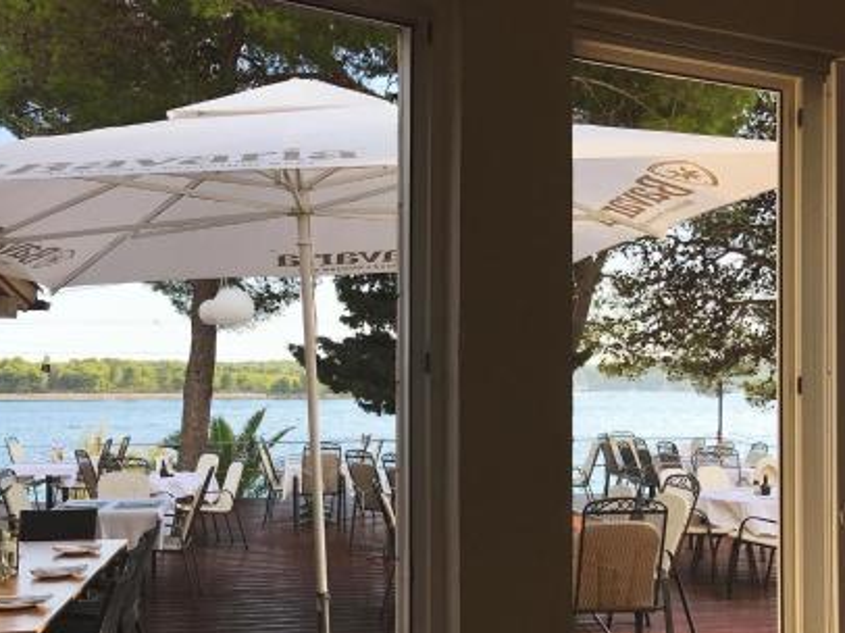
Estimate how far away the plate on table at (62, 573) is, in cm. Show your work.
Endpoints: (30, 574), (86, 571)
Real span ≈ 21.5 cm
Span in the image = √((86 − 30)² + (574 − 571)²) = 56 px
Focal length ≈ 970 px
Depth = focal length × real span ÷ span in the image = 970 × 21.5 ÷ 56 = 372.4 cm
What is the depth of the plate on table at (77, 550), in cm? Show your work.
Endpoints: (53, 550), (100, 549)
Real span ≈ 21.2 cm
Span in the image = √((100 − 53)² + (550 − 549)²) = 47 px
Depth = focal length × real span ÷ span in the image = 970 × 21.2 ÷ 47 = 437.5 cm
